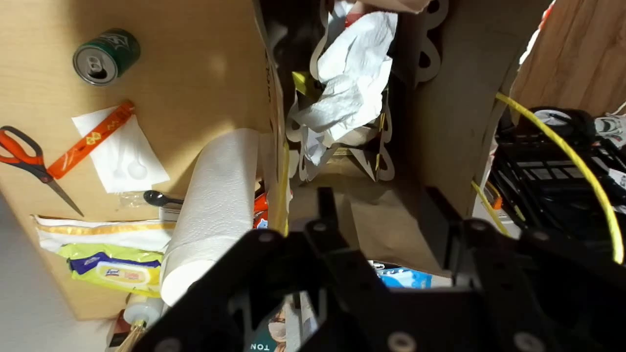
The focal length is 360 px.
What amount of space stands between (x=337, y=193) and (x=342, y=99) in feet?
0.386

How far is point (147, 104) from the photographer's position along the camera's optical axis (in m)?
0.609

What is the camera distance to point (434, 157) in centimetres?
38.4

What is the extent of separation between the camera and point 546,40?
57.33 inches

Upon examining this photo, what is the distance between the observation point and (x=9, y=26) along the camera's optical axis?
524 millimetres

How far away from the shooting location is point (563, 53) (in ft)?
4.905

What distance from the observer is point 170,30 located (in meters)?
0.551

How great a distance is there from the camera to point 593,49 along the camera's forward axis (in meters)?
1.499

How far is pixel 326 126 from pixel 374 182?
120mm

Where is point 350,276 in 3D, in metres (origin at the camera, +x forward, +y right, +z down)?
(0.093, 0.009, 0.026)

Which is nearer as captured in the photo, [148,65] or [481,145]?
[481,145]

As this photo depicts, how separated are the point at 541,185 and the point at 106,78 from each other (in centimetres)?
137.7

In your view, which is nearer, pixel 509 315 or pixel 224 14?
pixel 509 315

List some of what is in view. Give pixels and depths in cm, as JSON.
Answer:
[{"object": "yellow packet", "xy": [114, 274], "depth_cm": 75.9}, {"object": "tall brown paper bag", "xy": [452, 107], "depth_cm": 33.9}, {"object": "paper towel roll", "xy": [217, 186], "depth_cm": 51.1}, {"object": "green can", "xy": [105, 58], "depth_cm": 46.7}, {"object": "wooden table", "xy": [195, 54], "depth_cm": 57.3}]

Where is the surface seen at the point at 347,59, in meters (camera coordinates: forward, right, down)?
(0.396, 0.036, -0.130)

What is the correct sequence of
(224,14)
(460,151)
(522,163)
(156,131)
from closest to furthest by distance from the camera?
(460,151) → (224,14) → (156,131) → (522,163)

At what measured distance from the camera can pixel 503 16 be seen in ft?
0.847

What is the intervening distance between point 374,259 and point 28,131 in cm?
62.7
